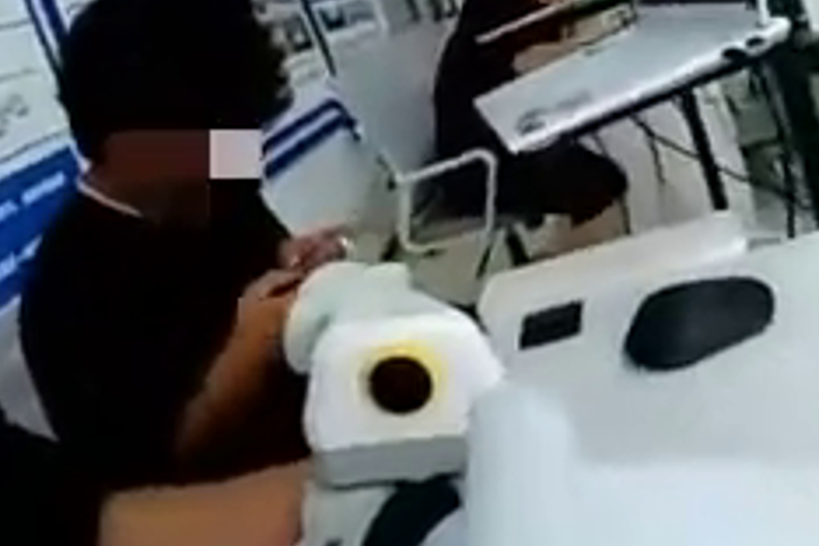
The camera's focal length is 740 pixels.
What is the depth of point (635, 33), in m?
0.815
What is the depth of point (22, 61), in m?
1.517
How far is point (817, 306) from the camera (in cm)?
44.9
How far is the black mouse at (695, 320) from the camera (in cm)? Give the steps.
Physical span ≈ 10.2 cm
Edge pixels: (625, 344), (772, 295)
Span in the image = sqrt((772 - 625)^2 + (344 - 295)^2) = 155 px
Distance from the camera = focal length * physical span / span in the image = 740 * 10.2 / 155 = 48.7 cm
